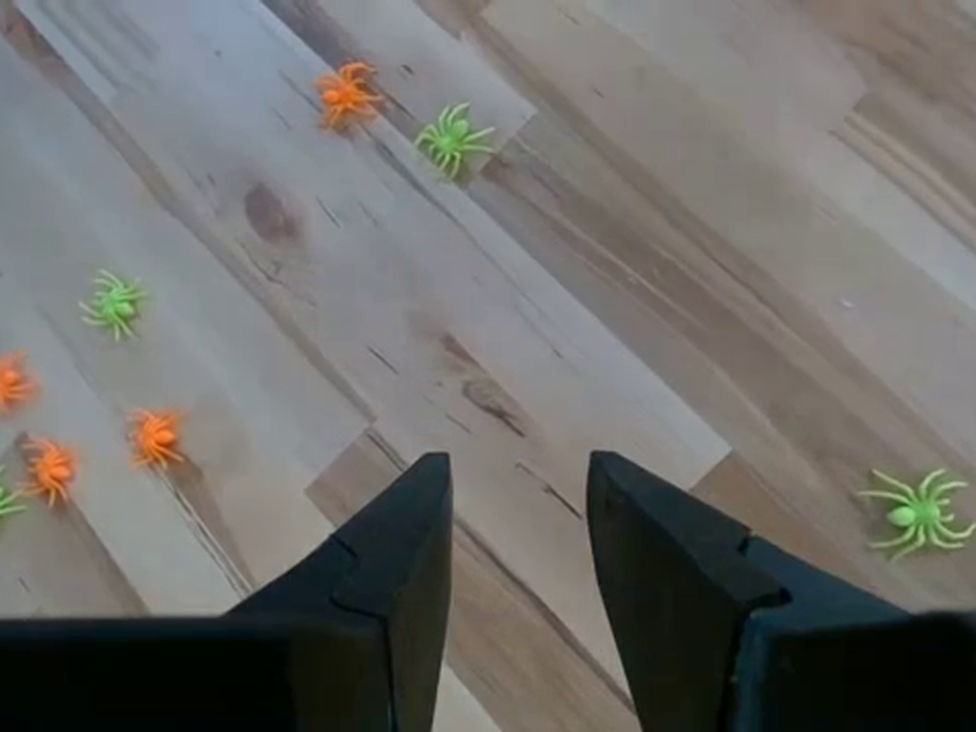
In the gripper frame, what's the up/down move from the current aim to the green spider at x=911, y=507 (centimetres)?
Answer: down: 6.4 centimetres
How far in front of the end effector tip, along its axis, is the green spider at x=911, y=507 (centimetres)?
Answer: 9.2 centimetres
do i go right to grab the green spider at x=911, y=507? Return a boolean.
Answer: true
